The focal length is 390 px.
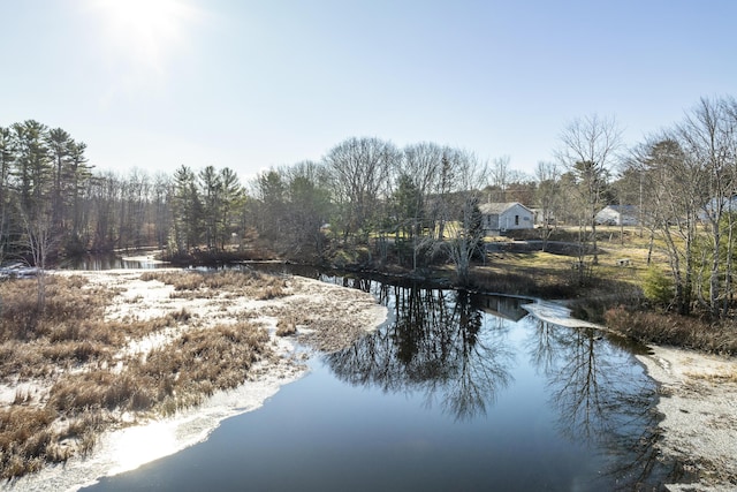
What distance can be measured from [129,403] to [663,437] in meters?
13.2

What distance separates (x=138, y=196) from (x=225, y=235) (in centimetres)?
3532

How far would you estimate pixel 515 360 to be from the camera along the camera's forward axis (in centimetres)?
1595

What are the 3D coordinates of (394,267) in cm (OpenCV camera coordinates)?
(259, 219, 3931)

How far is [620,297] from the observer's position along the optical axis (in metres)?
21.2

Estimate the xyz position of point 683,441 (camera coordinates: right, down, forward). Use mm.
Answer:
(7241, 4501, 9047)

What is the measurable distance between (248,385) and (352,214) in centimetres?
3781

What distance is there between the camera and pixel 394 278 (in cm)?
3725

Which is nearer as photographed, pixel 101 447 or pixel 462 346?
pixel 101 447

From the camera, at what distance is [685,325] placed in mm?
16000

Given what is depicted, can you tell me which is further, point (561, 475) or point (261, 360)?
point (261, 360)

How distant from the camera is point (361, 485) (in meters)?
7.70

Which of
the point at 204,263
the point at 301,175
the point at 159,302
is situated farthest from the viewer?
the point at 301,175

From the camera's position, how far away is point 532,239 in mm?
47000

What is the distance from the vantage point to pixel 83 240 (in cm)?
5447

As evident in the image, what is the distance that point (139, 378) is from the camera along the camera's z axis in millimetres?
11391

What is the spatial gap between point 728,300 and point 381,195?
3692cm

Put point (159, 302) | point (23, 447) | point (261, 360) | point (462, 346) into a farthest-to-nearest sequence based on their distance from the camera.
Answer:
1. point (159, 302)
2. point (462, 346)
3. point (261, 360)
4. point (23, 447)

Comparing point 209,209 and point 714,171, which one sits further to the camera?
point 209,209

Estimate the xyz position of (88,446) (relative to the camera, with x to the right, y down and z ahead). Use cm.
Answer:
(-589, 421, 827)

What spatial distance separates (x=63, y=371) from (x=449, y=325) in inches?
648

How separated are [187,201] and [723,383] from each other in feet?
174

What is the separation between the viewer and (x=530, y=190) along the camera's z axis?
74.3 metres
